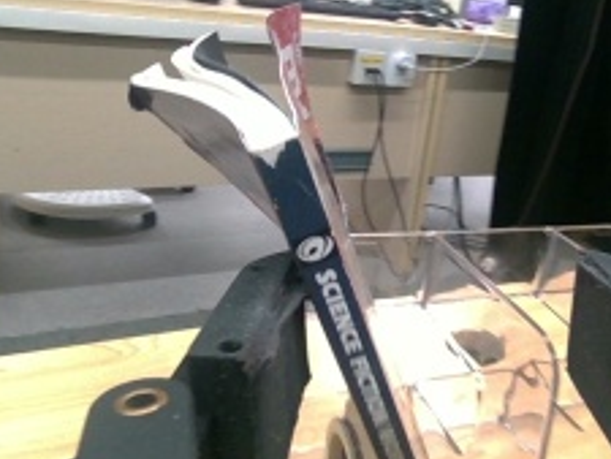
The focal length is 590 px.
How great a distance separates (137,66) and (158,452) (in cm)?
141.6

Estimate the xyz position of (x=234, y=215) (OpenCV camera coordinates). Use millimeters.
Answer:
(-247, -46, 2179)

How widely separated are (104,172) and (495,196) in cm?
105.8

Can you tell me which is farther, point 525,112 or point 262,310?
point 525,112

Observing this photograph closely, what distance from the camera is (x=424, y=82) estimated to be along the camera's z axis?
5.328ft

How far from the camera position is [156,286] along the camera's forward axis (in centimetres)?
170.3

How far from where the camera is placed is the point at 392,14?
1684 millimetres

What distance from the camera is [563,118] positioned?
1486 millimetres

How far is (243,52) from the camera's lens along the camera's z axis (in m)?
1.437

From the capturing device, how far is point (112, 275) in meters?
1.742

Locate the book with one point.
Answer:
(346, 346)

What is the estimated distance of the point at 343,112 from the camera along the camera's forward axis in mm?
1592

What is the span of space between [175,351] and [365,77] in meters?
1.248

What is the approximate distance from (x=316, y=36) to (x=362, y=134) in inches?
11.57

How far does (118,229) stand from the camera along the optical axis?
6.590 ft

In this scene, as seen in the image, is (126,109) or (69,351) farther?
(126,109)

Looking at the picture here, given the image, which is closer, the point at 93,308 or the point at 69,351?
the point at 69,351

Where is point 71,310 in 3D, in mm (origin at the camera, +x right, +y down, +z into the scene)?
(-587, 210, 1569)
